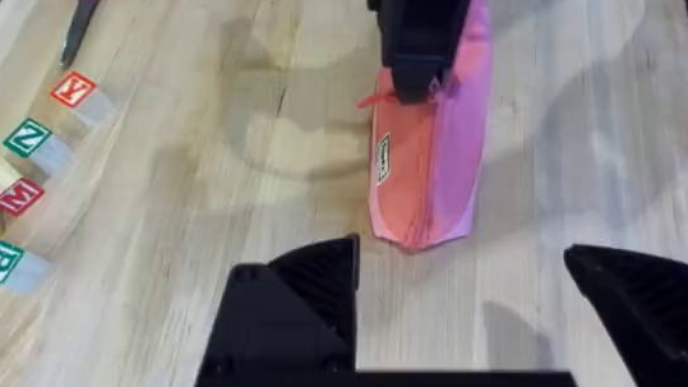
Along the viewing direction, how far away is the bag at 439,165? Reply in plain English.
Answer: Seen from the camera, the bag at 439,165 lies at a depth of 30.5 centimeters.
From this vantage point, how far off is the spot at pixel 310,230? Reply in plain English.
Answer: The depth of the spot at pixel 310,230 is 37.5 centimeters.
For the spot at pixel 358,86 and the spot at pixel 411,302, which is farther from the camera? Reply in plain English.
Answer: Between the spot at pixel 358,86 and the spot at pixel 411,302, the greater distance from the camera belongs to the spot at pixel 358,86.
